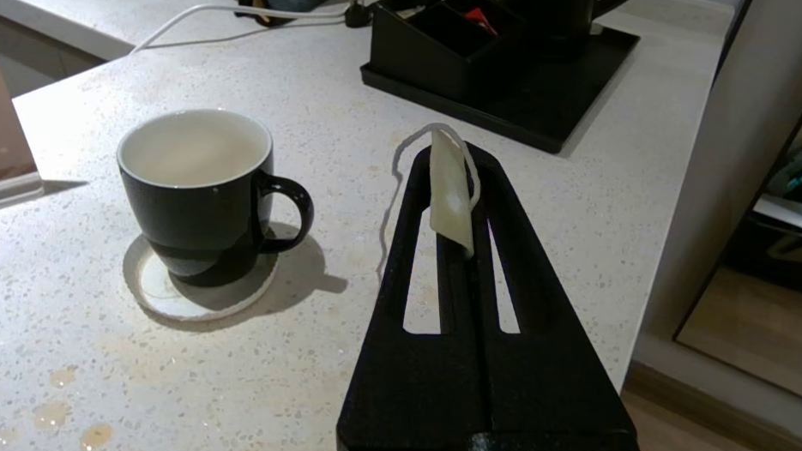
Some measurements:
Operator: From the camera's point of view, does the black tray at (538, 102) need to move closer or farther to get to the round coaster at (187, 303)?
(A) closer
(B) farther
Robot: (A) closer
Operator: Which horizontal direction does the black tray at (538, 102) take toward the cup in this image, right or left?
(A) right
(B) left
Robot: (B) left
Operator: Which 3D move takes the cup at (195, 155) to the round coaster at (187, 303), stated as camera left/right, up/down and forward/back distances?
(A) left 6 millimeters; up 98 millimeters; forward 2 millimeters
(B) left 6 millimeters; down 98 millimeters; forward 2 millimeters
Robot: (B) left 6 millimeters; down 98 millimeters; forward 2 millimeters
